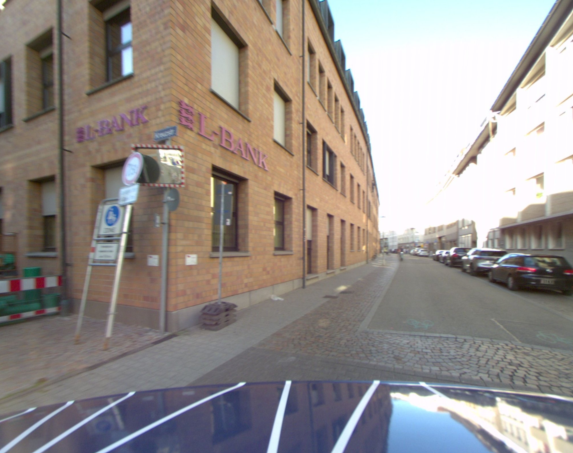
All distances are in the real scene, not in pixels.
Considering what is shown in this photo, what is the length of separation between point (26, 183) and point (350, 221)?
17.0 metres

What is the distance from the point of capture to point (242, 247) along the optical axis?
7298mm

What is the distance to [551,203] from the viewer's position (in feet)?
42.5

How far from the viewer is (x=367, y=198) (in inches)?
1071

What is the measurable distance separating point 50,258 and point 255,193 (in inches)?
234

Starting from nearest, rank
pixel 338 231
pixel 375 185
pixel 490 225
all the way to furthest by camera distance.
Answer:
pixel 338 231 < pixel 490 225 < pixel 375 185

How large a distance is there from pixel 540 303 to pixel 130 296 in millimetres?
11489

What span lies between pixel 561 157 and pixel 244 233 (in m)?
15.6

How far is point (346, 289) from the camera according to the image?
10763mm

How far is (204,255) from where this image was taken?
5.68 m

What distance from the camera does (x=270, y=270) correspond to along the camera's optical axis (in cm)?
829

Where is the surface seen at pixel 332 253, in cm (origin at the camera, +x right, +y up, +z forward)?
(269, -160, 1534)

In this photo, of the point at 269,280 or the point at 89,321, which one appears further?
the point at 269,280

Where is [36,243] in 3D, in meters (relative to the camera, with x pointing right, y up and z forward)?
(-7.16, -0.50, 7.53)

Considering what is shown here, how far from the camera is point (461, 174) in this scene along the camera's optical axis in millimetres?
34820

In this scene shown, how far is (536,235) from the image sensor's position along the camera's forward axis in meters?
15.7

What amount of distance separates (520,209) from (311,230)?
14754 mm

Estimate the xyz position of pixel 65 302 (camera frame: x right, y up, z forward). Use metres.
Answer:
(-5.34, -1.84, 6.20)

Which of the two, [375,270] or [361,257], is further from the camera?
[361,257]

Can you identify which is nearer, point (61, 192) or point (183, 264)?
point (183, 264)

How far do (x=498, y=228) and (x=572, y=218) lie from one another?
961cm

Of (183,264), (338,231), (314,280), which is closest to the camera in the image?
(183,264)

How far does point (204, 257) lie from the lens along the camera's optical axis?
569 centimetres
